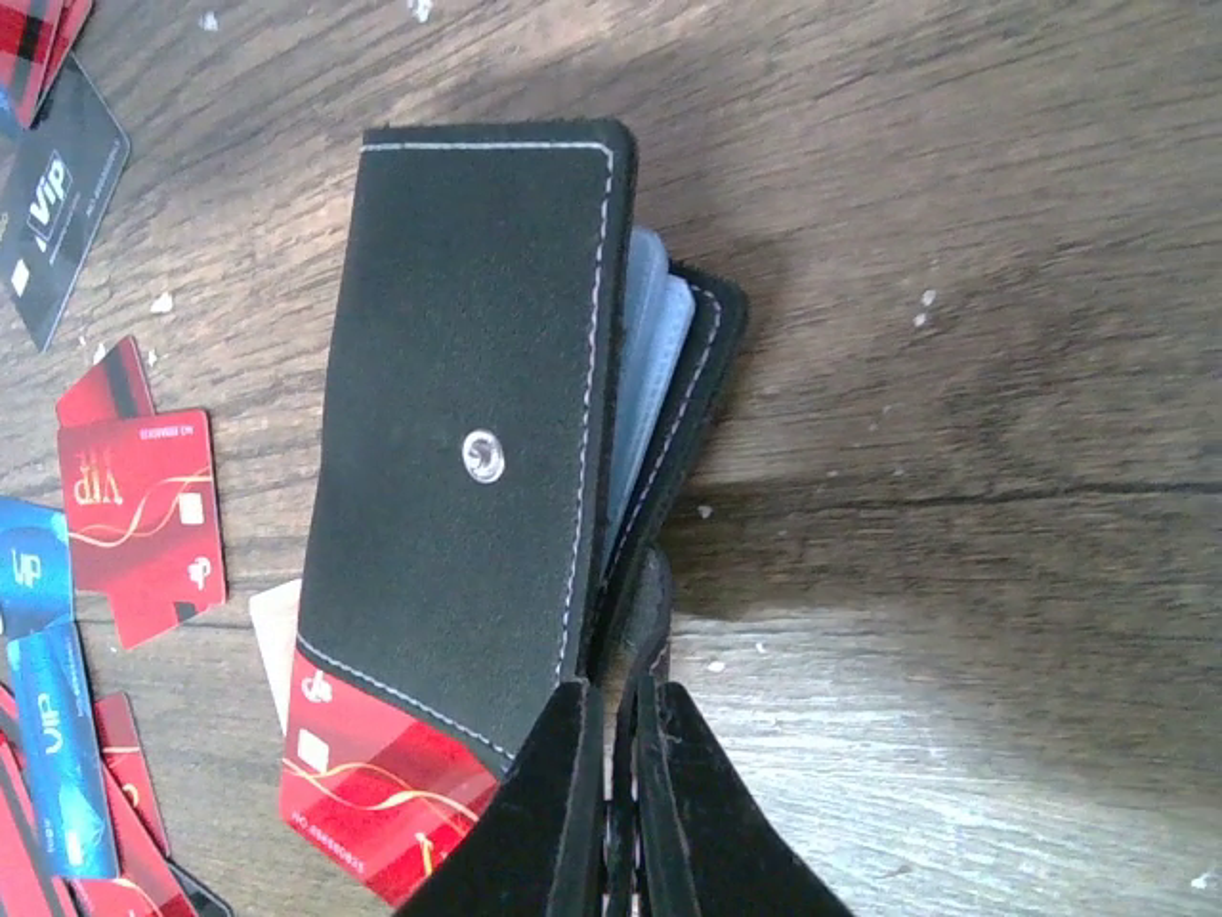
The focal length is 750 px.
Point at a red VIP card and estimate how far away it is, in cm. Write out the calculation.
Location: (138, 478)
Edges: (131, 420), (157, 634)
Apparent size = √((157 - 131)² + (634 - 420)²) = 216 px
True size ≈ 6.5 cm
Distance from the camera = focal length · true size / apparent size = 750 · 6.5 / 216 = 22.6 cm
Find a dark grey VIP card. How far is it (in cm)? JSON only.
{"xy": [69, 163], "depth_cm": 22.9}
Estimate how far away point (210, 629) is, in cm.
21.0
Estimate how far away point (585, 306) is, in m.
0.105
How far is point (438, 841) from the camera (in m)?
0.168
